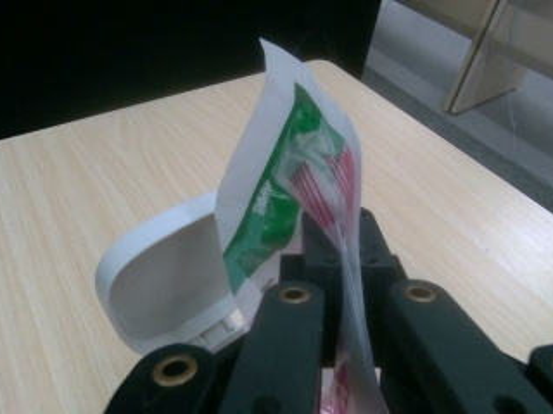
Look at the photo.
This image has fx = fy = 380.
camera range gap the spot at (x=52, y=271) over the spot at (x=356, y=385):
9.8 inches
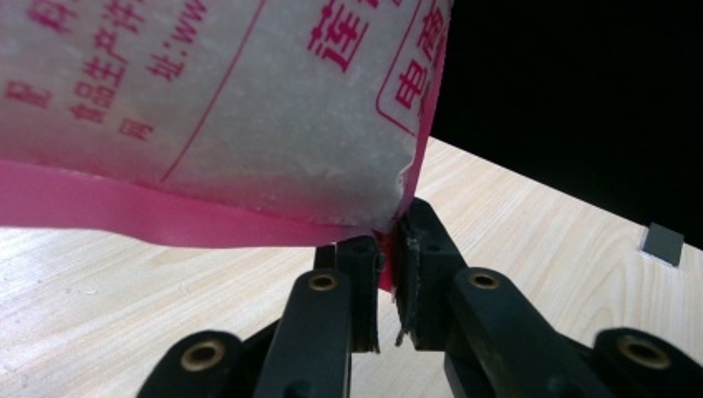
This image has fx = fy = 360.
camera range gap the spot at (x=523, y=228) over the spot at (x=347, y=239):
6.2 inches
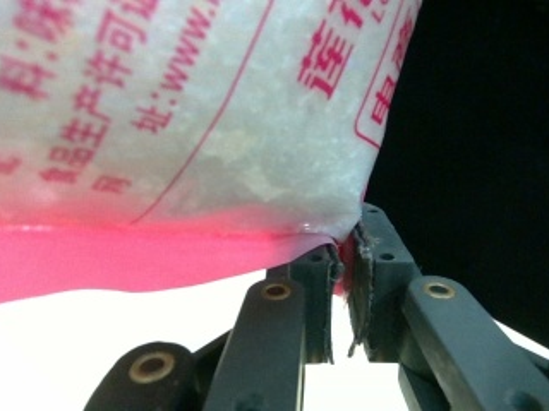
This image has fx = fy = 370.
camera range gap the spot at (x=369, y=290) over the spot at (x=223, y=377):
1.1 inches
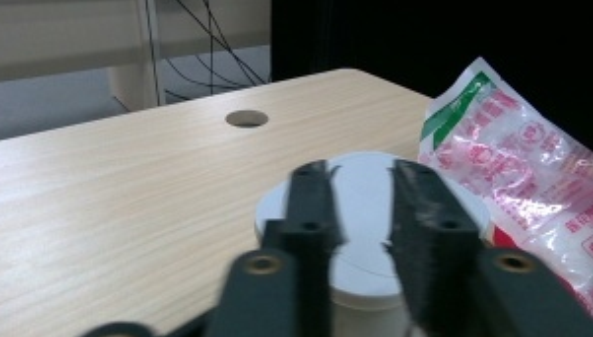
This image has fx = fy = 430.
camera range gap the spot at (x=16, y=105) over the spot at (x=467, y=304):
73.9 inches
